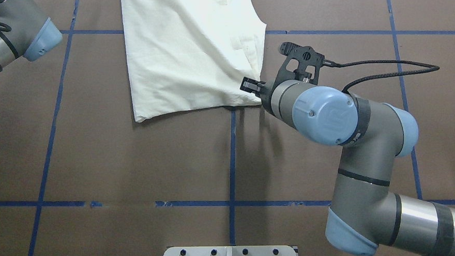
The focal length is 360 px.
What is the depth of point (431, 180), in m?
0.781
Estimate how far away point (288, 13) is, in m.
0.923
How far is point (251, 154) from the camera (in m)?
0.792
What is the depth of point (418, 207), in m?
0.506
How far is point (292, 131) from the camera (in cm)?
81.5
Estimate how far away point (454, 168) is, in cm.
79.1
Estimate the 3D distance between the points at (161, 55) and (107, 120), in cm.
19.2
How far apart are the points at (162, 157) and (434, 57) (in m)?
0.690
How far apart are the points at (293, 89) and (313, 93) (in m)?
0.066
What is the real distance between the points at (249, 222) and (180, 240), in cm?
14.5
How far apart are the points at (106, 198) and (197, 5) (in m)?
0.492
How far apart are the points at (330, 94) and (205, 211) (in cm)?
42.5
